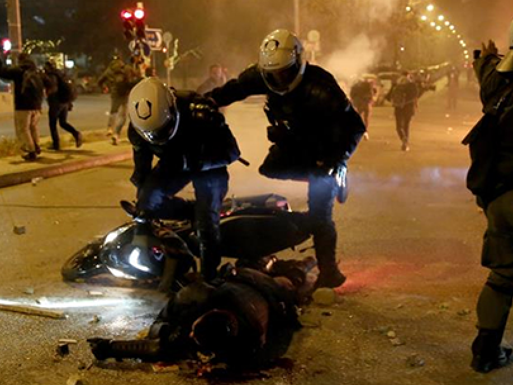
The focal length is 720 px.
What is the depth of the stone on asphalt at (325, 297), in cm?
498.4
